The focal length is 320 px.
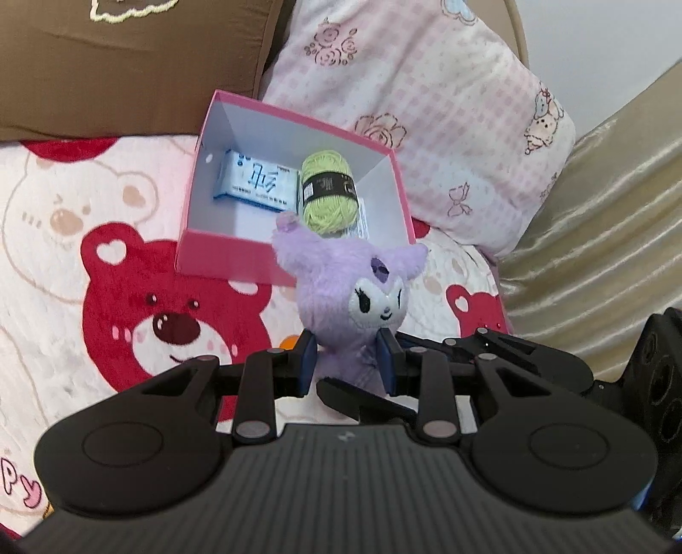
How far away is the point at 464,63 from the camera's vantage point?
443 mm

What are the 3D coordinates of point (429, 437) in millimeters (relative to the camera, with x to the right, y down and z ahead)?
(19, 39, 64)

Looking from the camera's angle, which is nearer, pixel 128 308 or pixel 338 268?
pixel 338 268

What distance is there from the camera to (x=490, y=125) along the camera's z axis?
0.536 m

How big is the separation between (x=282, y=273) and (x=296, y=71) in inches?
12.82

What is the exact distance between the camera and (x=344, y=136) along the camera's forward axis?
483 mm

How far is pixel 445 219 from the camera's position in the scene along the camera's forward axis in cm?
67.0

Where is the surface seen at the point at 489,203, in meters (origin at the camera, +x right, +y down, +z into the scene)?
(0.324, -0.142, 0.655)

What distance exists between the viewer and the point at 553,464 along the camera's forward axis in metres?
0.046

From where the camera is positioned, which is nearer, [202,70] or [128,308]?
[128,308]

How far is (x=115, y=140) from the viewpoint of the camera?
14.43 inches

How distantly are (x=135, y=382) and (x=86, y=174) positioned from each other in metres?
0.296

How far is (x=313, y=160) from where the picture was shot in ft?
1.627

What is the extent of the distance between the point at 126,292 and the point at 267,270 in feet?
0.604

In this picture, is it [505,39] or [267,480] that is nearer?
[267,480]

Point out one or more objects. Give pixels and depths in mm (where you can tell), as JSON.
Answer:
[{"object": "blue-and-white packet", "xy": [256, 181], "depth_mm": 460}, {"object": "open pink box", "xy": [222, 256], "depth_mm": 336}, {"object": "purple plush toy", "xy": [356, 298]}, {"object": "bedspread", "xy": [85, 256], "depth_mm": 304}]

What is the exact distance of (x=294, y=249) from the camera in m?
0.165

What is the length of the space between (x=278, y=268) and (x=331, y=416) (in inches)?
8.29
